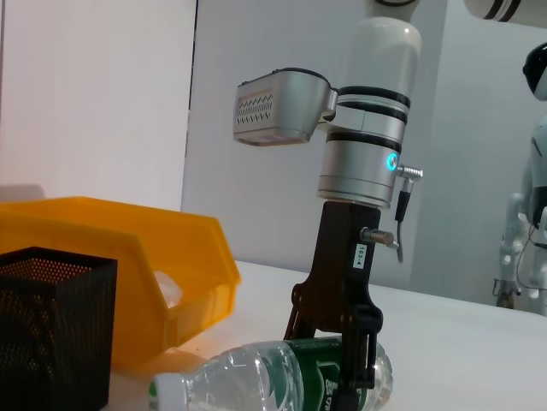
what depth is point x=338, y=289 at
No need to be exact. ~0.35 metres.
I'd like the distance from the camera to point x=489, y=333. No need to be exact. ~0.63 metres.
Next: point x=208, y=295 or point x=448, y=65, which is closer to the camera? Point x=208, y=295.
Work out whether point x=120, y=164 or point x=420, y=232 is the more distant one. Point x=420, y=232.
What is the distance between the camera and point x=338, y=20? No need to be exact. ~0.82 metres.
